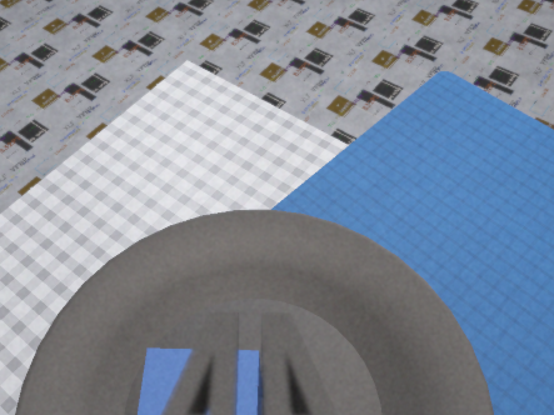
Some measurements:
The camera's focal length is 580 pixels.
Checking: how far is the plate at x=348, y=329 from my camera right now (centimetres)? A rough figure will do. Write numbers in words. Thirty-three centimetres.
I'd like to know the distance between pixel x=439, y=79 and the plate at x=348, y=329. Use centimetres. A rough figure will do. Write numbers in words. Twenty-two centimetres.
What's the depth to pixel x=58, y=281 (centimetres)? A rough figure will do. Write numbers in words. Thirty-six centimetres.
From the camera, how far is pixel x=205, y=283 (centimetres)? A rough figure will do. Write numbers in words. Thirty-four centimetres.
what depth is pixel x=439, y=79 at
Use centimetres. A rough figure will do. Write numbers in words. Forty-five centimetres.
